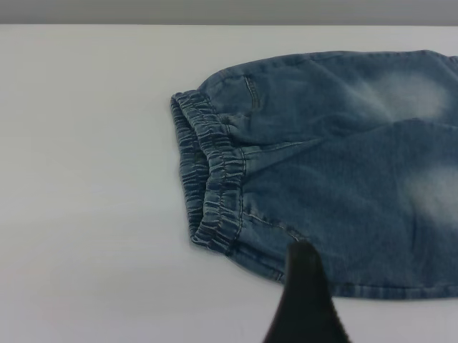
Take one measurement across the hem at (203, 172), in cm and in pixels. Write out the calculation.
Physical span ≈ 7.9 cm
Edge pixels: (180, 176), (244, 167)
Span in the image = √((244 - 180)² + (176 - 167)²) = 65 px
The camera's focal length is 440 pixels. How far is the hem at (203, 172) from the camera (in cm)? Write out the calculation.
Distance from the camera = focal length · physical span / span in the image = 440 · 7.9 / 65 = 53.5 cm
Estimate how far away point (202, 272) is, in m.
0.480
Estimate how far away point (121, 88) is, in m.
0.631
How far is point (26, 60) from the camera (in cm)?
64.0
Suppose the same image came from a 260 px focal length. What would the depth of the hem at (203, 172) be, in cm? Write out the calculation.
Distance from the camera = focal length · physical span / span in the image = 260 · 7.9 / 65 = 31.6 cm
